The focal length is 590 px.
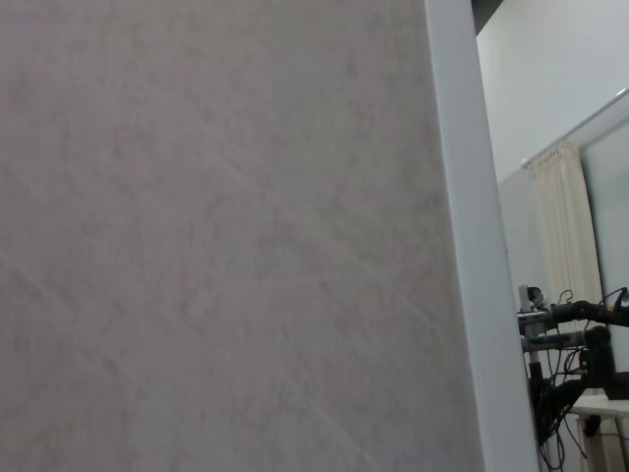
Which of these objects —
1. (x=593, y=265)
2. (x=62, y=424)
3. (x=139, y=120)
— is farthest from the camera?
(x=593, y=265)

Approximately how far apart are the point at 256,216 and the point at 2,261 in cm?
25.3

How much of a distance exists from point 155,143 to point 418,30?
1.078 feet

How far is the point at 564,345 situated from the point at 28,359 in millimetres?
1455

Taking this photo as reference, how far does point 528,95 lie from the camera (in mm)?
3011

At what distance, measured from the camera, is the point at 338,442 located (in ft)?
1.988

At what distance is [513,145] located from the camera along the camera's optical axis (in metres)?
3.110

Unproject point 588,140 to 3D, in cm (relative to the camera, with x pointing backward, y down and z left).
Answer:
(-252.5, -40.8, -112.3)

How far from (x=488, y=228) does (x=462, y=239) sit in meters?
0.033

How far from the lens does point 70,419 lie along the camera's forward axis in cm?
57.6

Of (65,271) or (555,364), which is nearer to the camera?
(65,271)

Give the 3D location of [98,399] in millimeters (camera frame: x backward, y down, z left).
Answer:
(-583, 158, 216)

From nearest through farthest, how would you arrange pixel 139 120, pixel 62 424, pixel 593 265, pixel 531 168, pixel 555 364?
pixel 62 424
pixel 139 120
pixel 555 364
pixel 593 265
pixel 531 168

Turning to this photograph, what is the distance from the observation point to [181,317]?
607mm

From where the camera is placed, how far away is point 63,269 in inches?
23.66

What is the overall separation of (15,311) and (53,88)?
234mm

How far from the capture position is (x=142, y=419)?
0.585 m

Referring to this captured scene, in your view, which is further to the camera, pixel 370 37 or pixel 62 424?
pixel 370 37

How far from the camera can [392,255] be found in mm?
649

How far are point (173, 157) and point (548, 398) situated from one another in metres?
1.446

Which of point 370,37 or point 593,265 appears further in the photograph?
point 593,265

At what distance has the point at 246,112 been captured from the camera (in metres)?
0.655

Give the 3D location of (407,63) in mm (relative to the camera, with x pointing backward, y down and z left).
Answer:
(-692, -201, -100)
